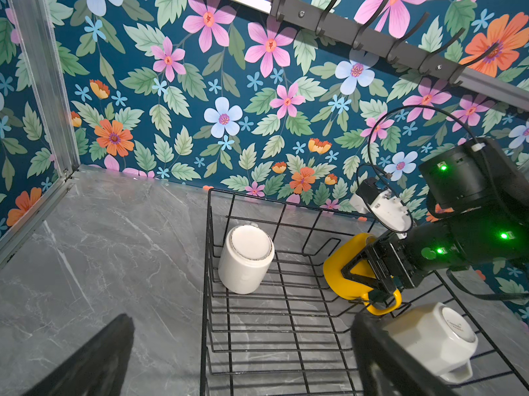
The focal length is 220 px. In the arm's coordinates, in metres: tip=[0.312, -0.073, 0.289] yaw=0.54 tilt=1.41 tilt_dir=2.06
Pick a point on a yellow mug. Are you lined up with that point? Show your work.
Yellow mug: at (333, 269)
Spot straight below the gripper: below the picture
Error right in the picture ≈ 0.212 m
Error up in the picture ≈ 0.197 m
Picture right, in the arm's axes = (cos(yaw), sin(yaw)) = (cos(0.54), sin(0.54)) = (0.858, 0.514)
Picture up, in the arm's axes = (-sin(yaw), cos(yaw)) = (-0.514, 0.858)
Move = error right × picture right + error up × picture up = 0.212 × (0.858, 0.514) + 0.197 × (-0.514, 0.858) = (0.081, 0.278) m
New position = tip + move = (0.312, -0.073) + (0.081, 0.278) = (0.393, 0.205) m
Length of the move = √(0.081² + 0.278²) = 0.290 m
Lined up (within 0.02 m)? 0.290 ≥ 0.02, so no
